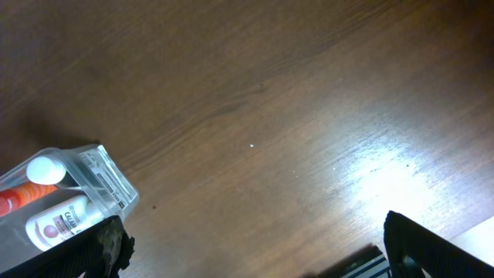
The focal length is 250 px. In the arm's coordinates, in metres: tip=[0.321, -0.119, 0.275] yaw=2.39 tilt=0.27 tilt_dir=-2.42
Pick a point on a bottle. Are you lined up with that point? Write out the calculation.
Bottle: pixel (52, 226)
Going straight down, the gripper lands at: (240, 131)
Gap right in the image ≈ -0.274 m
Gap up in the image ≈ -0.137 m
Image right, in the arm's axes = (cos(yaw), sin(yaw)) = (cos(2.39), sin(2.39)) = (-0.731, 0.683)
Image up, in the arm's axes = (-sin(yaw), cos(yaw)) = (-0.683, -0.731)
Move = gap right × image right + gap up × image up = -0.274 × (-0.731, 0.683) + (-0.137) × (-0.683, -0.731) = (0.294, -0.087) m
New position = tip + move = (0.321, -0.119) + (0.294, -0.087) = (0.615, -0.206) m
Length of the move = √(0.294² + (-0.087)²) = 0.307 m
Lined up (within 0.02 m)? 0.307 ≥ 0.02, so no
